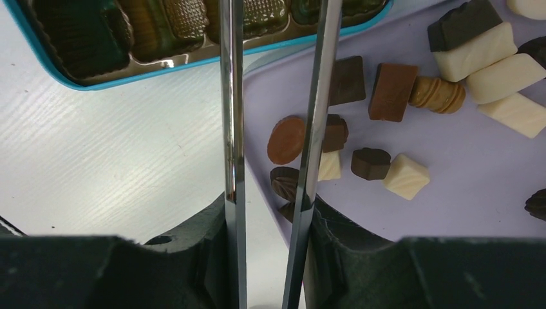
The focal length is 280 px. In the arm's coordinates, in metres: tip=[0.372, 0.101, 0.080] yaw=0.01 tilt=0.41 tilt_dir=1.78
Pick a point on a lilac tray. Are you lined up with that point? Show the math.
Lilac tray: at (484, 161)
Spot straight below the gripper: (276, 144)
Gap right in the image ~ 0.152 m
Gap up in the image ~ -0.014 m
Image right, in the arm's axes = (cos(yaw), sin(yaw)) = (cos(0.01), sin(0.01)) = (1.000, 0.010)
Image up, in the arm's axes = (-sin(yaw), cos(yaw)) = (-0.010, 1.000)
Move = gap right * image right + gap up * image up = 0.152 * (1.000, 0.010) + (-0.014) * (-0.010, 1.000) = (0.152, -0.012) m
Target = tip + move = (0.372, 0.101) + (0.152, -0.012) = (0.524, 0.089) m
Length of the move = sqrt(0.152**2 + (-0.012)**2) = 0.152 m
Lined up (within 0.02 m)? 0.152 >= 0.02, so no
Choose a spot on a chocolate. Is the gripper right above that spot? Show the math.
Chocolate: at (395, 80)
Spot straight below the gripper: (276, 144)
Gap right in the image ~ 0.072 m
Gap up in the image ~ 0.046 m
Image right, in the arm's axes = (cos(yaw), sin(yaw)) = (cos(0.01), sin(0.01)) = (1.000, 0.010)
Image up, in the arm's axes = (-sin(yaw), cos(yaw)) = (-0.010, 1.000)
Move = gap right * image right + gap up * image up = 0.072 * (1.000, 0.010) + 0.046 * (-0.010, 1.000) = (0.072, 0.047) m
Target = tip + move = (0.372, 0.101) + (0.072, 0.047) = (0.444, 0.148) m
Length of the move = sqrt(0.072**2 + 0.047**2) = 0.086 m
Lined up (within 0.02 m)? 0.086 >= 0.02, so no
